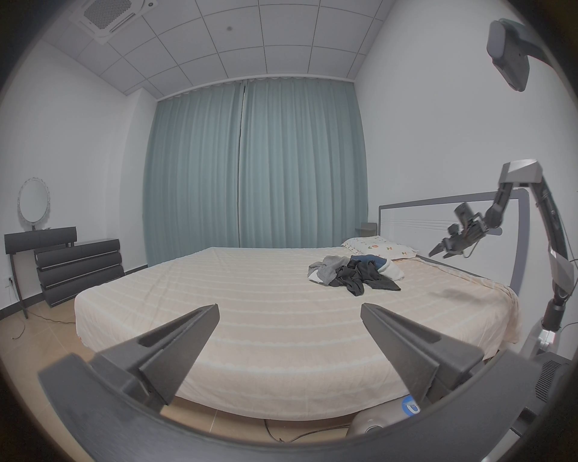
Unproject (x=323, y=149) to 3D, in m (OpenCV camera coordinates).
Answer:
(0.464, -1.063, 1.867)

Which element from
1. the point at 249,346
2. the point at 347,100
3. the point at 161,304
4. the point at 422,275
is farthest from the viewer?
the point at 347,100

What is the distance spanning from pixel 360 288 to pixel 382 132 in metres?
1.707

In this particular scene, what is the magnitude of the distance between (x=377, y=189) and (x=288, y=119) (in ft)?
4.812

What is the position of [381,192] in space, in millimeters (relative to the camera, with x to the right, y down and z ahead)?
(1058, -436, 1590)

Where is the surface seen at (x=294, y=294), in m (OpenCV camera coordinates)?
(0.029, 0.268, 0.633)

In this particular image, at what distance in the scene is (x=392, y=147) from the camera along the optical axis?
1.269 meters

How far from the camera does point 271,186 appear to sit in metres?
1.897

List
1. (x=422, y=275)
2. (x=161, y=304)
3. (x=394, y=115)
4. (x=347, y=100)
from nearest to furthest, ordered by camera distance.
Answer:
1. (x=161, y=304)
2. (x=422, y=275)
3. (x=394, y=115)
4. (x=347, y=100)

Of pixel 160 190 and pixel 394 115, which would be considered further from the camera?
pixel 160 190

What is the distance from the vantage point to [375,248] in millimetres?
1079

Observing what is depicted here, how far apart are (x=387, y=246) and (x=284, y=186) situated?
1.335 metres

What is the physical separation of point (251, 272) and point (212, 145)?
187.2 cm

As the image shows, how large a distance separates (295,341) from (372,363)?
202 mm

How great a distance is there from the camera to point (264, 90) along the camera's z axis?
177.5cm

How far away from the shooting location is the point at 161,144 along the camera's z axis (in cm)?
180.8

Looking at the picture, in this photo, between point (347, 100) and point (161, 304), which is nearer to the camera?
point (161, 304)

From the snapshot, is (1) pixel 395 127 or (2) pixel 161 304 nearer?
(2) pixel 161 304

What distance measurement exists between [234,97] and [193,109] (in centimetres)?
66.6

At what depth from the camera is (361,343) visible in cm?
32.9

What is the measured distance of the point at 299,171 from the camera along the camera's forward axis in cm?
188.6

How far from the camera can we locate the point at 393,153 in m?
1.276

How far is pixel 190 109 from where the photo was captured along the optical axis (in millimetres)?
1771
